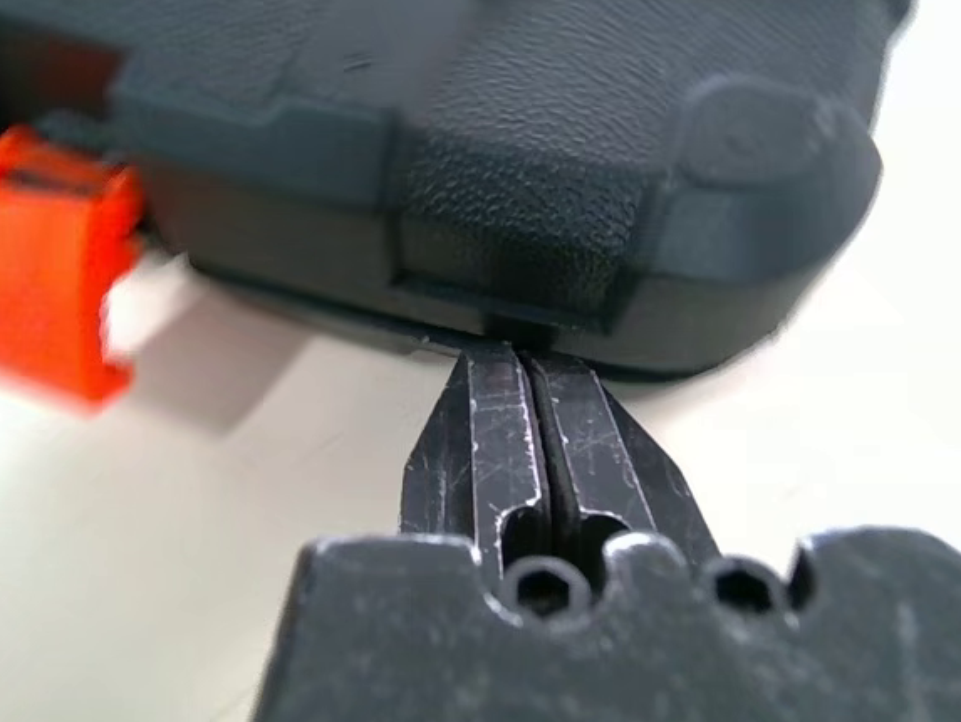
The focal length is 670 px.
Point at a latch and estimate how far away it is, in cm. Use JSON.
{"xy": [32, 267], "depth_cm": 9.3}
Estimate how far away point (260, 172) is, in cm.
8.7
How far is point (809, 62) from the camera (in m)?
0.088
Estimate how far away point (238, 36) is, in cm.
9.1
